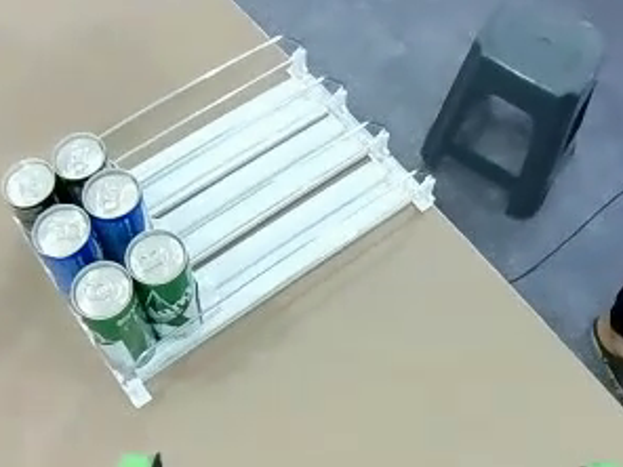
Which is farther from the spot the photo was taken from, the dispenser at (x=274, y=165) or the spot at (x=478, y=129)?
From the camera's viewpoint, the farther of the dispenser at (x=274, y=165) and the spot at (x=478, y=129) is the spot at (x=478, y=129).

Which sits further from the lens, the spot at (x=499, y=217) or the grey stool at (x=527, y=89)?
In terms of distance to the camera, between the grey stool at (x=527, y=89) and the spot at (x=499, y=217) the larger belongs to the spot at (x=499, y=217).

Estimate, in the real 3D scene, the distance from the grey stool at (x=527, y=89) to the dispenser at (x=274, y=165).
The direct distance between the grey stool at (x=527, y=89) and the dispenser at (x=274, y=165) works out to 0.90 metres.

